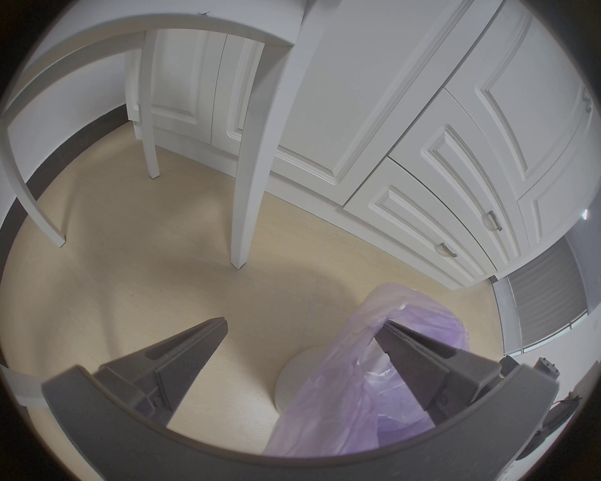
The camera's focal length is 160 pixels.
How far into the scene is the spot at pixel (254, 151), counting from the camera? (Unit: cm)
Roughly 13 centimetres.
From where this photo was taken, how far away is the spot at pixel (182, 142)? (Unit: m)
0.38 metres from the camera.
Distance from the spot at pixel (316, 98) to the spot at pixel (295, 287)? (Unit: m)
Roughly 0.39 metres in a straight line.
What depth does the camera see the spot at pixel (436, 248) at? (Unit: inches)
About 18 inches.
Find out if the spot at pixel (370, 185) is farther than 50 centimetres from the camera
no
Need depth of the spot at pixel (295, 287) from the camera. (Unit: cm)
36 centimetres.
